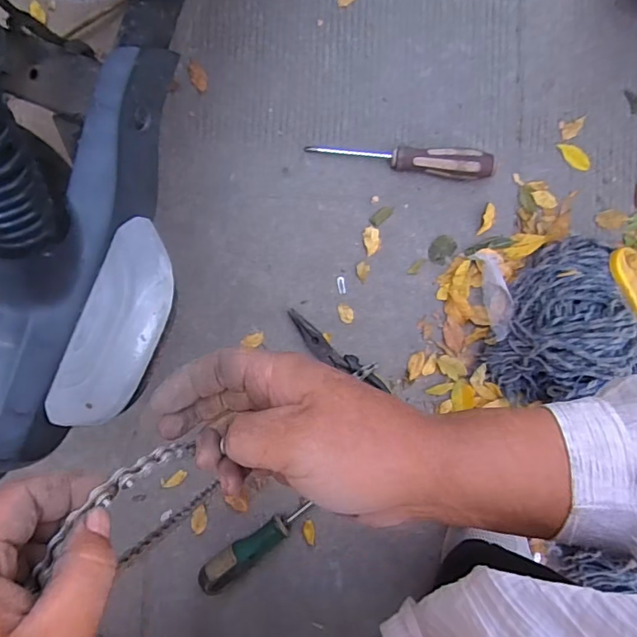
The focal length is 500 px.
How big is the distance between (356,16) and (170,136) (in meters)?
0.255

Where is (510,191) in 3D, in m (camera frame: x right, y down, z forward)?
(0.218, -0.144, 0.566)

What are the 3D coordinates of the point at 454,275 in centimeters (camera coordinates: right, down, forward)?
(15.2, -4.8, 55.7)

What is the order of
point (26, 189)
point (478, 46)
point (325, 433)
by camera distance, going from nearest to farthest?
1. point (325, 433)
2. point (26, 189)
3. point (478, 46)

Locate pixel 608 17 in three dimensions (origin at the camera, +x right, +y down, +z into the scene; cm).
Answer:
(33.8, -35.1, 58.1)

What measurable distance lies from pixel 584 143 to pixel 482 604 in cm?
54.3

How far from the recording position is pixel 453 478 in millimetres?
212

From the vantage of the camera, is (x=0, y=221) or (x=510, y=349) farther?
(x=510, y=349)

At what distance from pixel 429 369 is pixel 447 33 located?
0.388m

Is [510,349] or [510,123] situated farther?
[510,123]

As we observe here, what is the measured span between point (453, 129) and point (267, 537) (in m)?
0.499

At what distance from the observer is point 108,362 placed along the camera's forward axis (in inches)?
11.73

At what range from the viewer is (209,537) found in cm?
54.8

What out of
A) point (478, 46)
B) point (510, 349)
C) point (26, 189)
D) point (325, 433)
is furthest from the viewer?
point (478, 46)

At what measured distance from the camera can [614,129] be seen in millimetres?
578

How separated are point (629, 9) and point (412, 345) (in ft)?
1.538

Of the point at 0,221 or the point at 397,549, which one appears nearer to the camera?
the point at 0,221

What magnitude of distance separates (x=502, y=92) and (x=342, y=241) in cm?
25.8

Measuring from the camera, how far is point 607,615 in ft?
0.599

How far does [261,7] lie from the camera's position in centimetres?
57.4

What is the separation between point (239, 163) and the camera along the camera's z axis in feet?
1.845

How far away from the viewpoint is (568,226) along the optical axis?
1.859ft

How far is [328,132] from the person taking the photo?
56.7 cm
